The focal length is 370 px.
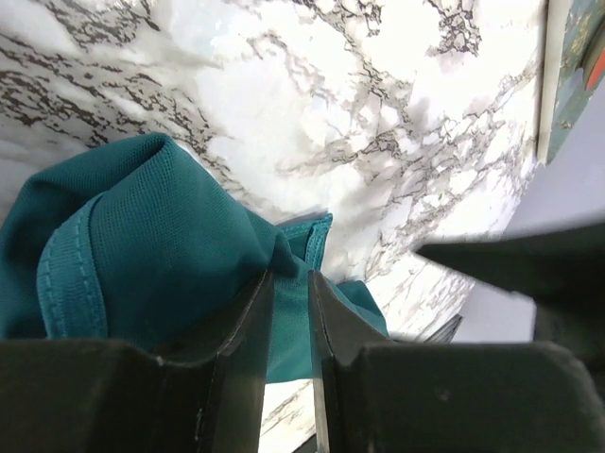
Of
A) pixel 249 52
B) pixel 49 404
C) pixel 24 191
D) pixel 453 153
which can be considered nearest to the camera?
pixel 49 404

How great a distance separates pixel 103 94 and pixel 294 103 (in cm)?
6.8

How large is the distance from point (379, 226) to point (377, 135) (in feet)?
0.25

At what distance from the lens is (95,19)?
0.08 m

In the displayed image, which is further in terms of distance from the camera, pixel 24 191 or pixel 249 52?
pixel 249 52

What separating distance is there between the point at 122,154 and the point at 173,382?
6.8cm

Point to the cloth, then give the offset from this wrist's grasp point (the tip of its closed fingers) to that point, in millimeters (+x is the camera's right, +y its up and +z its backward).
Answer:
(142, 236), offset (-34, 17, 58)

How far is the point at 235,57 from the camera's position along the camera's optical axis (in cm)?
11.1

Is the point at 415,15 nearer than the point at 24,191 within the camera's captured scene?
No

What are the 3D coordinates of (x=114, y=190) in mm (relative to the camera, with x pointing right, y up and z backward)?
(-47, 10, -90)

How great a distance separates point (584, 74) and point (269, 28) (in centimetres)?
52.9

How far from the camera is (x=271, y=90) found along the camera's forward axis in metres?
0.13

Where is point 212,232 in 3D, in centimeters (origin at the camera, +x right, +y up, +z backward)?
(-2.7, 0.0, -11.0)

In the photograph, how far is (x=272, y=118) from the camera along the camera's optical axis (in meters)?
0.13

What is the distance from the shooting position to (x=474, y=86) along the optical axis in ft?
0.85

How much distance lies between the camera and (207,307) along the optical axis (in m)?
0.12

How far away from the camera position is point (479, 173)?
1.260 ft

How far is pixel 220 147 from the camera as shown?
12.3cm
